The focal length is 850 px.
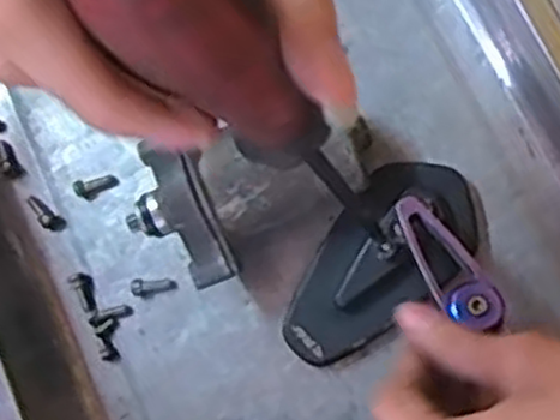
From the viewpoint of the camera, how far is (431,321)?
32.1 cm

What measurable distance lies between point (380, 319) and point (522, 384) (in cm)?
11.9

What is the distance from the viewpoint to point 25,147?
1.455ft

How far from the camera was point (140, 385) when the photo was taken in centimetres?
41.4

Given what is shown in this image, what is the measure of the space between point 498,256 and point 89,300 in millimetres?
194

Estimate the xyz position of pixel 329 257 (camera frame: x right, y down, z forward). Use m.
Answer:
(0.023, 0.022, 0.392)

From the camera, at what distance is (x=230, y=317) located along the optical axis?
16.11 inches

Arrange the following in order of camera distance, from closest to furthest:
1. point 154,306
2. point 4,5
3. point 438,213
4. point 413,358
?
1. point 4,5
2. point 413,358
3. point 438,213
4. point 154,306

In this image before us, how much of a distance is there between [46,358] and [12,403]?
5.3cm

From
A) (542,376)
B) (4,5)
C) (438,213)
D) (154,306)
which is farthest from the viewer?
(154,306)

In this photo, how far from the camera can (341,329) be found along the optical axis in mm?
389

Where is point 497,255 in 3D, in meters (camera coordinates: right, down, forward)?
(0.100, 0.021, 0.386)

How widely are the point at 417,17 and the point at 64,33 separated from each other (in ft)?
0.92

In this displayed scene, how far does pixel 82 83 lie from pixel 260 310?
24.8cm

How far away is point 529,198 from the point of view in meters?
0.39

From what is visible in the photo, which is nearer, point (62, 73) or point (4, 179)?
point (62, 73)

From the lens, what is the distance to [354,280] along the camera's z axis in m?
0.38

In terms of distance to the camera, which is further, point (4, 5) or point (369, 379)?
point (369, 379)

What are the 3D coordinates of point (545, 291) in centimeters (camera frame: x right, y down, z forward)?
(12.0, 3.7, 37.9)

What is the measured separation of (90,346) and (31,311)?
0.131 ft

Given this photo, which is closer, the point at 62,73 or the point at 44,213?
the point at 62,73

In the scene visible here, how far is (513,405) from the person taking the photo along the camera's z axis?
0.850 feet

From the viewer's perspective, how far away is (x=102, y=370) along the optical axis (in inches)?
16.44
